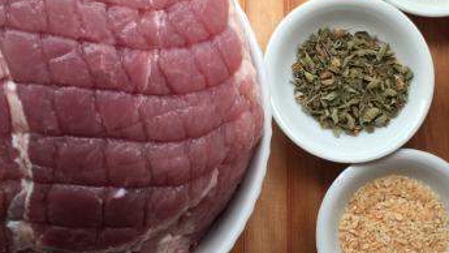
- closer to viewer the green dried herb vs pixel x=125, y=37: Pixel x=125, y=37
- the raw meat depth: 40 centimeters
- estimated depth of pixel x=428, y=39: 54 centimeters
